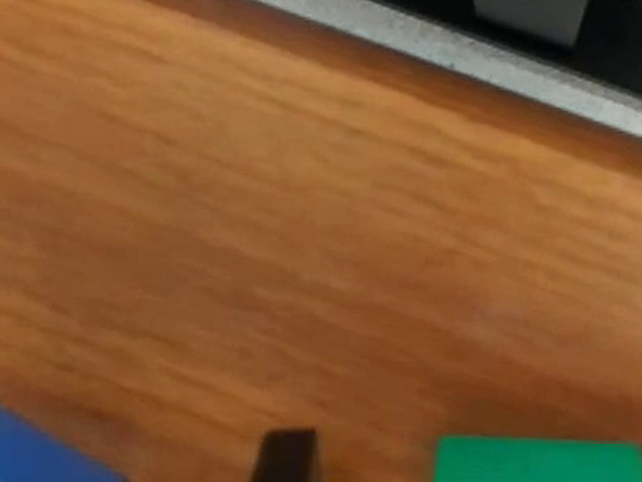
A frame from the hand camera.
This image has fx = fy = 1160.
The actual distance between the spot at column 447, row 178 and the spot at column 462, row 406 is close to 3.5 cm.
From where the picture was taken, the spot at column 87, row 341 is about 18.3 cm away.
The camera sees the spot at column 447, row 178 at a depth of 17.7 cm.
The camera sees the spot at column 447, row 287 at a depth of 17.5 cm.
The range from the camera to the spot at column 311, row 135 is 18.0 cm.
